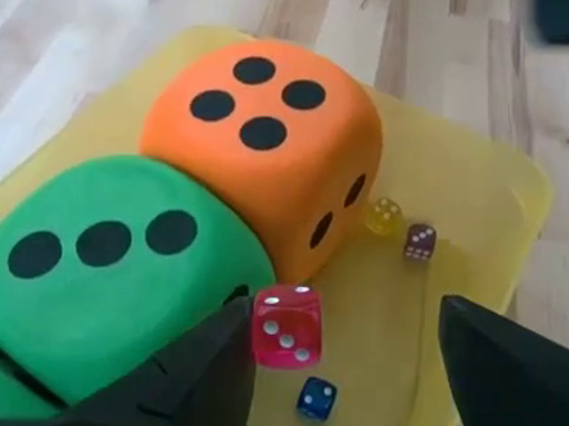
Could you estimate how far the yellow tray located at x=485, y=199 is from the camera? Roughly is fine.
Roughly 26 centimetres.
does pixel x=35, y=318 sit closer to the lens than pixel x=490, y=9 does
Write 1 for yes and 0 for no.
1
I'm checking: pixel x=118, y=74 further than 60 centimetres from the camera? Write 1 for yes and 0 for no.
0
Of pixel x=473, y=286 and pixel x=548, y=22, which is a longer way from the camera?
Pixel x=473, y=286.
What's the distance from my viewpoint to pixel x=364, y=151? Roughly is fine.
Roughly 20 centimetres.
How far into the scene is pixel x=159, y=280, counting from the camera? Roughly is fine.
Roughly 15 centimetres.
